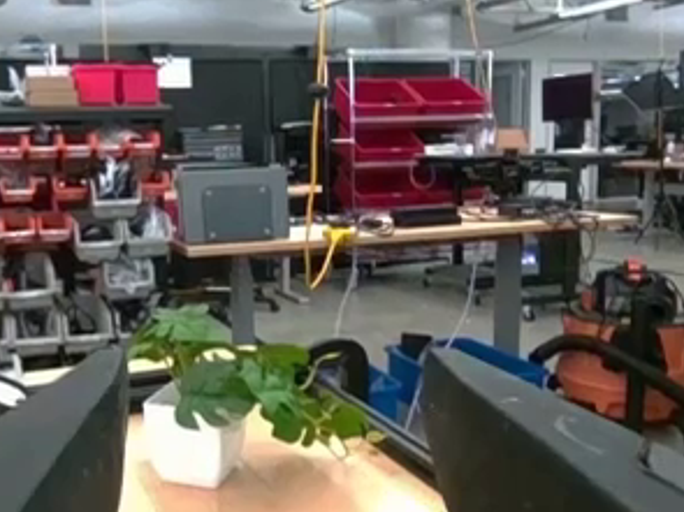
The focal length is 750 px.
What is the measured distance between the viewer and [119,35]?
4781 millimetres

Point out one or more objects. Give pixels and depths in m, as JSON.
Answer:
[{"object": "potted green sprig", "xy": [237, 385], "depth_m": 0.523}]

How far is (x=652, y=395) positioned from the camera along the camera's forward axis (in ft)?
8.842

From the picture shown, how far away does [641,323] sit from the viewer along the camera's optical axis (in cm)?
269.3

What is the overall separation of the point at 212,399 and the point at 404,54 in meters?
5.068

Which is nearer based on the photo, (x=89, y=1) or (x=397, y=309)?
(x=397, y=309)

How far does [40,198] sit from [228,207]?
1.943ft

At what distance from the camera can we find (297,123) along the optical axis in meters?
4.906

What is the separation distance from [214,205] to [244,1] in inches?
125.19

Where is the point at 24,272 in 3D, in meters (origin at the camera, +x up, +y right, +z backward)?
(-0.051, -0.989, -2.211)

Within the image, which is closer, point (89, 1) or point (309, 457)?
point (309, 457)

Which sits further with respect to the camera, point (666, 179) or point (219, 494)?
point (666, 179)

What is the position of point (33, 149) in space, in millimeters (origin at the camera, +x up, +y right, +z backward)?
(320, -920, -2121)

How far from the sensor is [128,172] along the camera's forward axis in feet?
7.342

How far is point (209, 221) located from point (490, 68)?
367.7 cm

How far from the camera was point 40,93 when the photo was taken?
82.78 inches

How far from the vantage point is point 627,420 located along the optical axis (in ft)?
8.925

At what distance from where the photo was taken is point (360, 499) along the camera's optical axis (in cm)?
56.6
